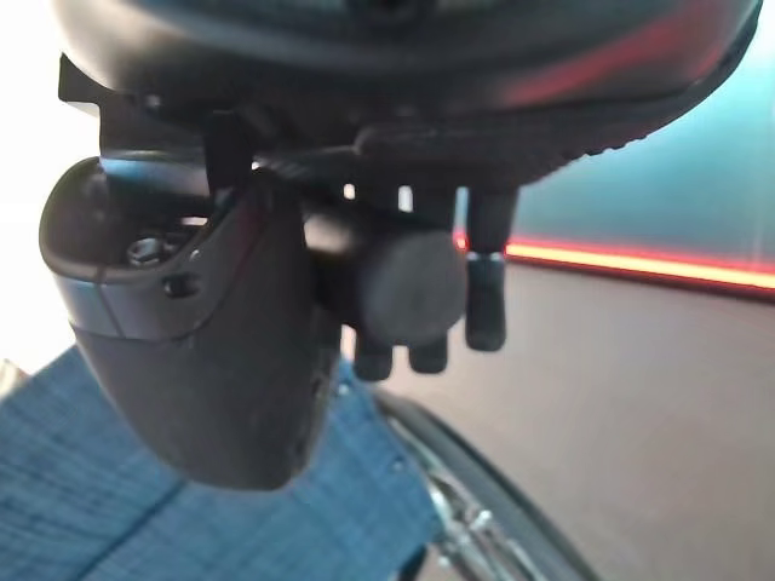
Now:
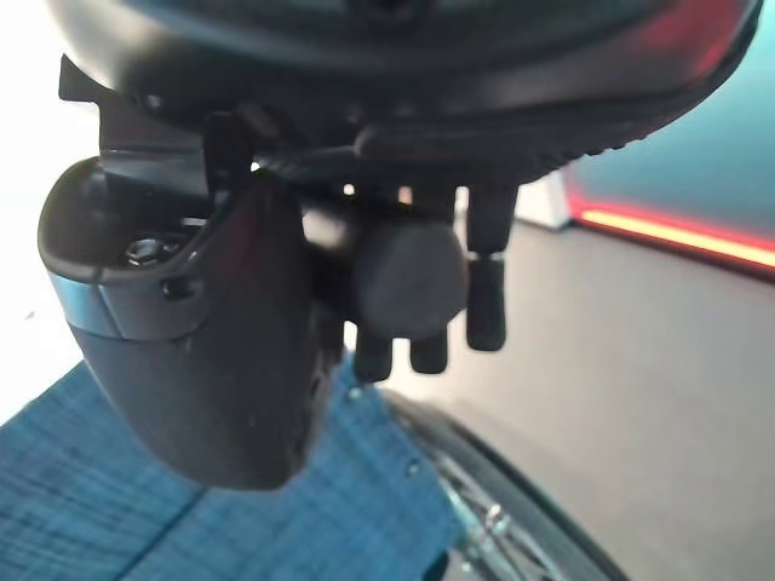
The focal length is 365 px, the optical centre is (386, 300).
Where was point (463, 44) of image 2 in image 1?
on the gripper
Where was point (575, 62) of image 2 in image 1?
on the gripper
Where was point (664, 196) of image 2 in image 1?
[646, 205]
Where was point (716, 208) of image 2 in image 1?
[696, 218]
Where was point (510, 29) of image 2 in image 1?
on the gripper
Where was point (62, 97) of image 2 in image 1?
on the gripper
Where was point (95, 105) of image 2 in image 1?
on the gripper
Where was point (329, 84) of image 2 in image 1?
on the gripper
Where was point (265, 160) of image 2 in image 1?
on the gripper
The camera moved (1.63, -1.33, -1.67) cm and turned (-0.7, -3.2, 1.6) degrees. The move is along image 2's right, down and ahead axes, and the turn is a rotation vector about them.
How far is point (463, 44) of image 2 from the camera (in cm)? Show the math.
Match in image 1: it moves with the camera, so can't triangulate
Depth ≈ 4.3 cm
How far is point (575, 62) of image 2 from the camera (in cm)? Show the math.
Match in image 1: it moves with the camera, so can't triangulate
Depth ≈ 4.5 cm
